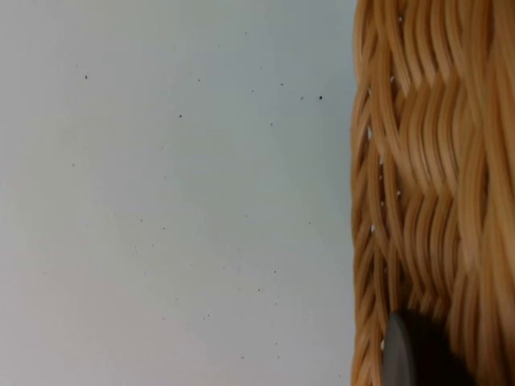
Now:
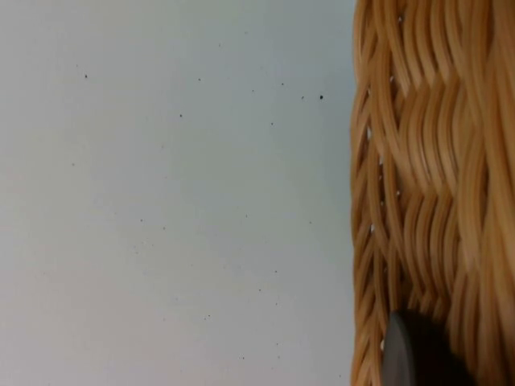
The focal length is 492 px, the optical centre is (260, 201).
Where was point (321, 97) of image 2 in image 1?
[320, 98]
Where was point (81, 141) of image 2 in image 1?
[81, 141]
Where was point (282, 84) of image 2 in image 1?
[282, 84]
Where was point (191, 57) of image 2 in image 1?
[191, 58]
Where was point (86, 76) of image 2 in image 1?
[86, 77]
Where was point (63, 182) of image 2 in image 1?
[63, 182]
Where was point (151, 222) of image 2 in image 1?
[150, 222]
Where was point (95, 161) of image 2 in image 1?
[94, 161]
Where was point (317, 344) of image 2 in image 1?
[316, 345]
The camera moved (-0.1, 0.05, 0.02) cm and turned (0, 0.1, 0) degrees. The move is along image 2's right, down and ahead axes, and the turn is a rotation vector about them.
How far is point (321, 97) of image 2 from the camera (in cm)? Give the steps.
Match in image 1: (320, 98)
Lens distortion: small
Corrected for the turn = (320, 98) rotated by (0, -0.1, 0) degrees = (319, 98)
Parallax in x = 319 - 321 = -2 px, too small to triangulate
Depth: about 29.7 cm
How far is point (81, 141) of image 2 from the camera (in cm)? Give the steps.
Match in image 1: (81, 141)
Lens distortion: small
Corrected for the turn = (81, 141) rotated by (0, -0.1, 0) degrees = (80, 141)
Parallax in x = 80 - 81 = -1 px, too small to triangulate
Depth: about 25.2 cm
